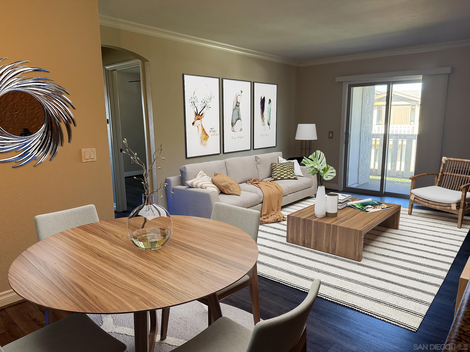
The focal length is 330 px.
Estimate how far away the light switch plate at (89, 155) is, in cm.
289.6
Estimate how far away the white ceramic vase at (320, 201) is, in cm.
355.9
